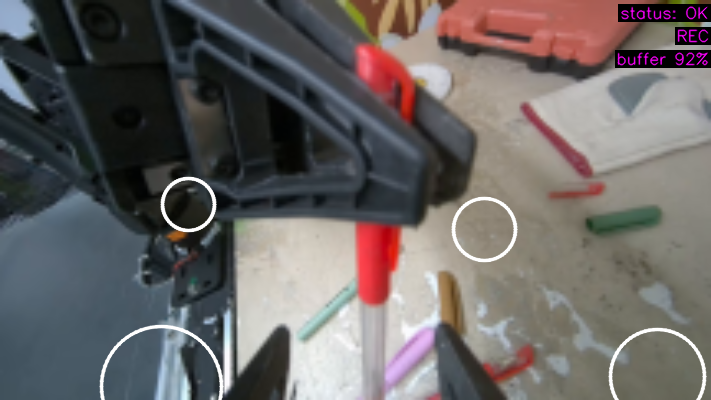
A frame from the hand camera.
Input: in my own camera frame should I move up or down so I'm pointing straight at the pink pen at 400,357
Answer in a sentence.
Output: Aiming the end effector at the pink pen at 400,357 requires, in the camera image, a move down.
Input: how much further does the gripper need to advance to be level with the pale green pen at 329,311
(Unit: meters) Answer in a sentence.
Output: The axial distance from the jaws to the pale green pen at 329,311 is 0.135 m.
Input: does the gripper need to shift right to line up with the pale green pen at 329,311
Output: No.
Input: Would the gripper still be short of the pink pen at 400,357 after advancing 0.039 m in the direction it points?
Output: Yes.
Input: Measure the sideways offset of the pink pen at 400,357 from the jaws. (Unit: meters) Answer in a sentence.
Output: Measured left/right from the fingertips, the pink pen at 400,357 sits 0.035 m right.
